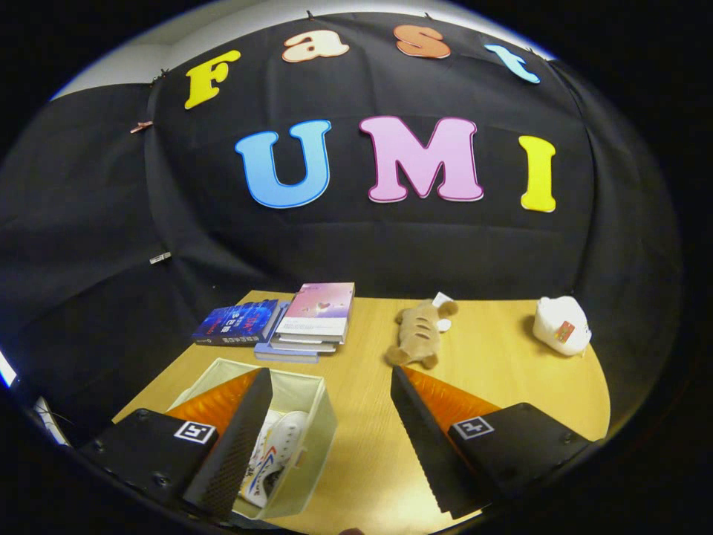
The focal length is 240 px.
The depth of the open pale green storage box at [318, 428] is 250 mm.
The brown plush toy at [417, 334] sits 511 mm from the camera.
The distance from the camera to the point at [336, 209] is 755 mm.
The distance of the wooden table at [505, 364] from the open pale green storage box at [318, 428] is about 448 mm.
